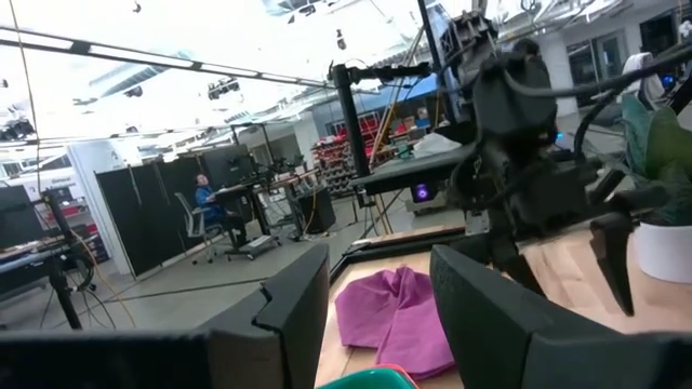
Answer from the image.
Operator: What is the fingertip distance to the purple cloth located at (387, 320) in centimetres?
Robot: I'd put it at 43.7 cm.
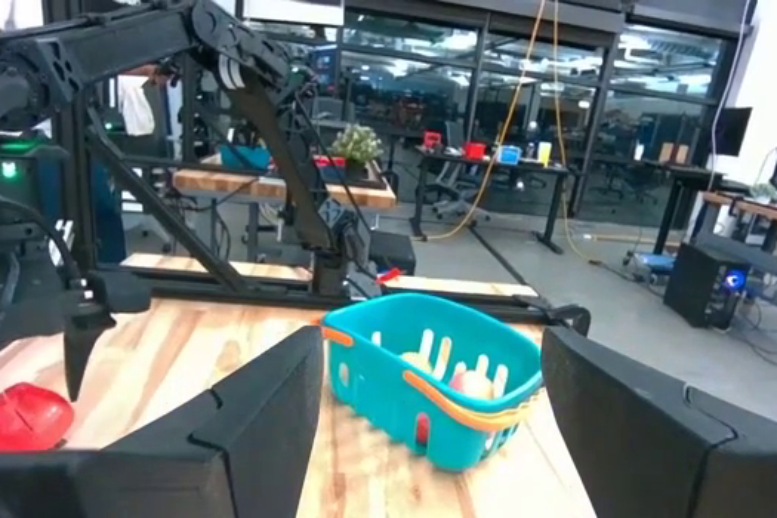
Operator: What is the fingertip distance to the basket located at (394, 392) in centimetres?
Robot: I'd put it at 35.8 cm.
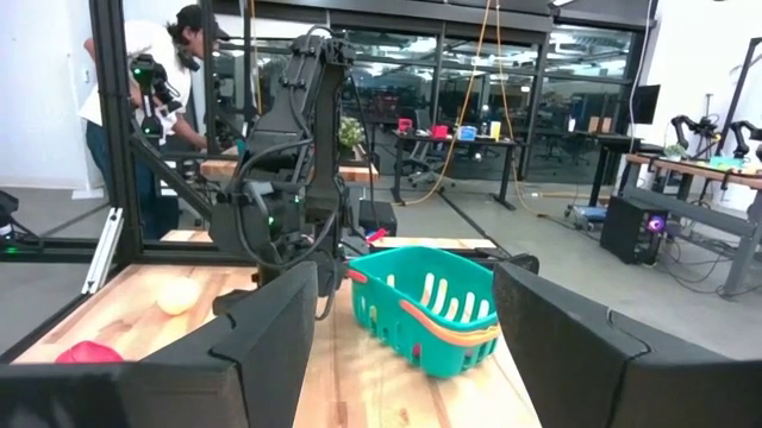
Operator: What is the fingertip distance to the red ball located at (86, 352) in centimetres?
Robot: I'd put it at 43.7 cm.
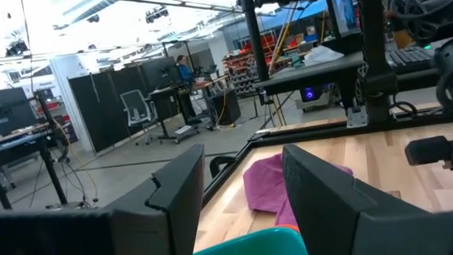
Operator: What is the fingertip distance to the purple cloth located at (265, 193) in centimetres?
Robot: I'd put it at 44.6 cm.
